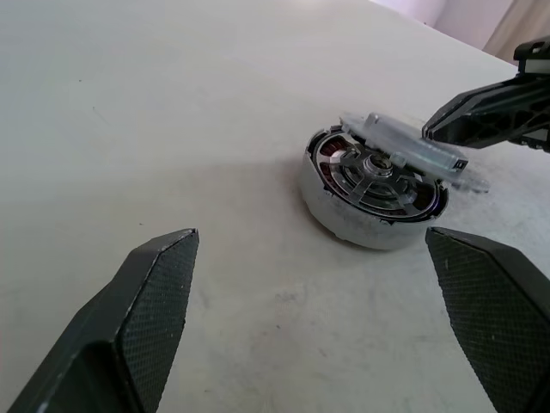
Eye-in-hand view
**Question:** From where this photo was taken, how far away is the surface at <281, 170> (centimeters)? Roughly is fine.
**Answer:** 22

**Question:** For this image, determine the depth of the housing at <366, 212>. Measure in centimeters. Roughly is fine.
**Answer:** 18

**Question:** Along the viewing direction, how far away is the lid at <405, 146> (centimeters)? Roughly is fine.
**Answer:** 19

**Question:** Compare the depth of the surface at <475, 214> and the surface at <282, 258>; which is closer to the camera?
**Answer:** surface at <282, 258>

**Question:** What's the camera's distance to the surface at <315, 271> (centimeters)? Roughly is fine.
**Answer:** 18

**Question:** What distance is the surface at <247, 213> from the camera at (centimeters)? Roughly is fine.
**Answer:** 19

